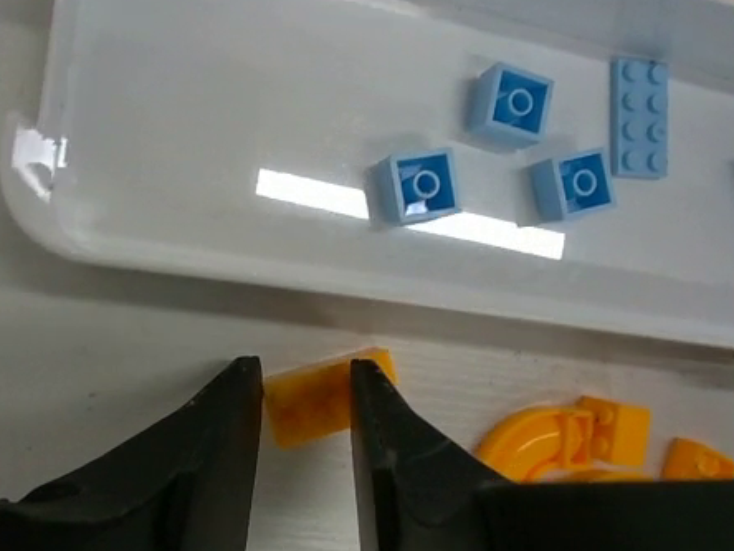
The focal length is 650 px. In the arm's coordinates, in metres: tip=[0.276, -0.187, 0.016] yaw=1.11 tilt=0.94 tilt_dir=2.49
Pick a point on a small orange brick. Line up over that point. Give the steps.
Small orange brick: pixel (308, 399)
Going straight down, the gripper lands at: (311, 371)
Gap right in the picture ~ -0.001 m
Gap up in the picture ~ -0.006 m
Picture right, in the arm's axes = (cos(yaw), sin(yaw)) = (cos(1.11), sin(1.11)) = (0.445, 0.896)
Picture up, in the arm's axes = (-sin(yaw), cos(yaw)) = (-0.896, 0.445)
Move = gap right * picture right + gap up * picture up = -0.001 * (0.445, 0.896) + (-0.006) * (-0.896, 0.445) = (0.005, -0.004) m
New position = tip + move = (0.276, -0.187) + (0.005, -0.004) = (0.281, -0.191) m
Distance to move = sqrt(0.005**2 + (-0.004)**2) = 0.006 m
Lined up before moving (within 0.02 m)? 0.006 < 0.02, so yes
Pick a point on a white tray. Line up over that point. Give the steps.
White tray: pixel (230, 85)
Going straight down, the gripper lands at: (311, 371)
Gap right in the picture ~ -0.019 m
Gap up in the picture ~ 0.068 m
Picture right, in the arm's axes = (cos(yaw), sin(yaw)) = (cos(1.11), sin(1.11)) = (0.445, 0.896)
Picture up, in the arm's axes = (-sin(yaw), cos(yaw)) = (-0.896, 0.445)
Move = gap right * picture right + gap up * picture up = -0.019 * (0.445, 0.896) + 0.068 * (-0.896, 0.445) = (-0.069, 0.013) m
New position = tip + move = (0.276, -0.187) + (-0.069, 0.013) = (0.207, -0.174) m
Distance to move = sqrt((-0.069)**2 + 0.013**2) = 0.070 m
Lined up before moving (within 0.02 m)? 0.070 >= 0.02, so no
